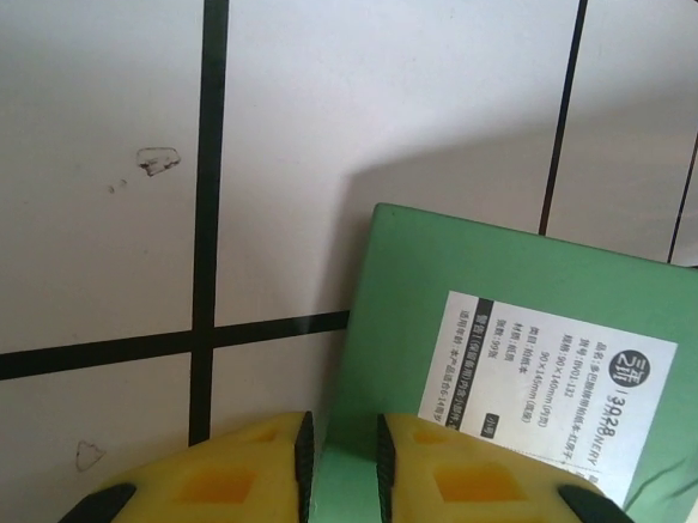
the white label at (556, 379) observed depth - 0.090 metres
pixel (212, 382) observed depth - 0.084 metres
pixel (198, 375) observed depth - 0.082 metres
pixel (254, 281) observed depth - 0.085 metres
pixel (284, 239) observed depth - 0.087 metres
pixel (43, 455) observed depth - 0.070 metres
